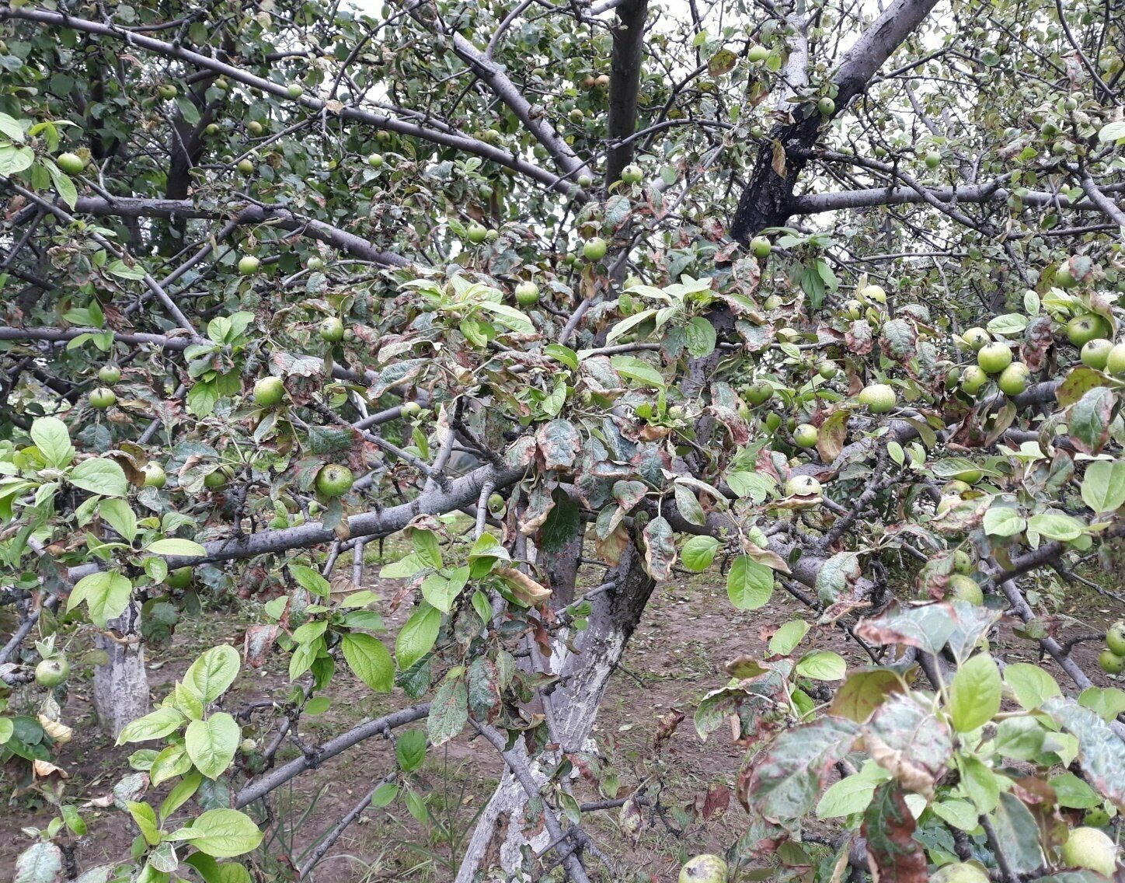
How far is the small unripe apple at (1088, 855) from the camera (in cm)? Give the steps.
Endpoints: (1061, 851), (1116, 851)
Physical size ≈ 6.0 cm
Apparent size = 1116 − 1061 = 55 px
Focal length ≈ 710 px
Depth = focal length × physical size / apparent size = 710 × 6.0 / 55 = 77.5 cm
